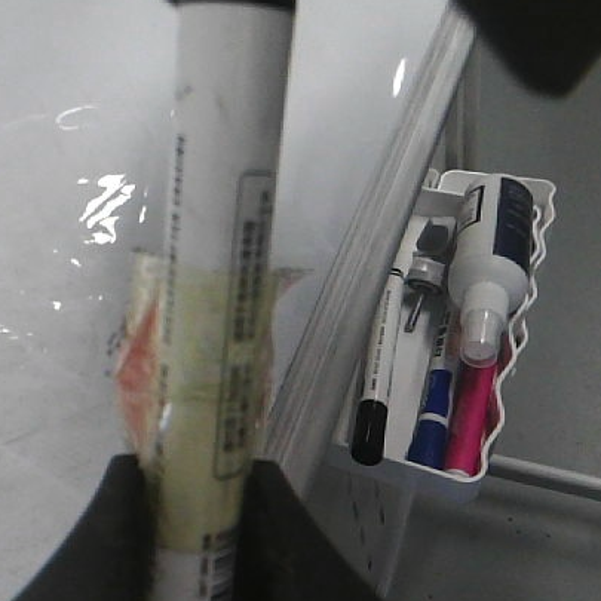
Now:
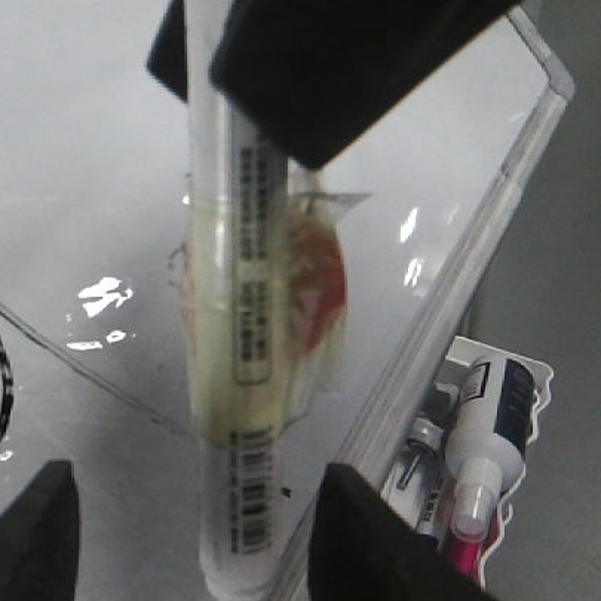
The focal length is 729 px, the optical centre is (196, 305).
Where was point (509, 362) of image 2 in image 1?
[504, 181]
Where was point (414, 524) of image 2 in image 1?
[426, 364]
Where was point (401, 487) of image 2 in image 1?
[409, 329]
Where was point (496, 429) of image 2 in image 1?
[495, 250]
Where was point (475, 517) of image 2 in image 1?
[484, 341]
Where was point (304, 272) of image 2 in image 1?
moved
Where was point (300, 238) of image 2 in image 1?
moved
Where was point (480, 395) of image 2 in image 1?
[476, 220]
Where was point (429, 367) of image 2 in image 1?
[408, 192]
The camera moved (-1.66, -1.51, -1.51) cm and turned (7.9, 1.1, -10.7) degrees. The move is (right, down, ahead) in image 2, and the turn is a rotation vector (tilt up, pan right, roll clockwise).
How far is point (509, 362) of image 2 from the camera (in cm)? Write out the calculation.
Match in image 1: (504, 181)
Lens distortion: small
Corrected for the turn = (504, 181) rotated by (-7.9, -1.1, 10.7) degrees = (493, 339)
Parallax in y = 339 - 362 = -23 px
Pixels from centre = 339 - 305 = 34 px
Depth = (focal length * move down - pixels from centre * move ahead) / parallax = (729 * (-1.51) - 34 * (-1.51)) / (-23) = (-1100.79 - (-51.34)) / (-23) = -1049.45 / (-23) = 45.6 cm
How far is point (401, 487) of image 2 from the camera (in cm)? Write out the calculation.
Match in image 1: (409, 329)
Lens distortion: small
Corrected for the turn = (409, 329) rotated by (-7.9, -1.1, 10.7) degrees = (380, 468)
Parallax in x = 380 - 401 = -21 px
Pixels from centre = 380 - 196 = 184 px
Depth = (focal length * move right - pixels from centre * move ahead) / parallax = (729 * (-1.66) - 184 * (-1.51)) / (-21) = (-1210.14 - (-277.84)) / (-21) = -932.3 / (-21) = 44.4 cm
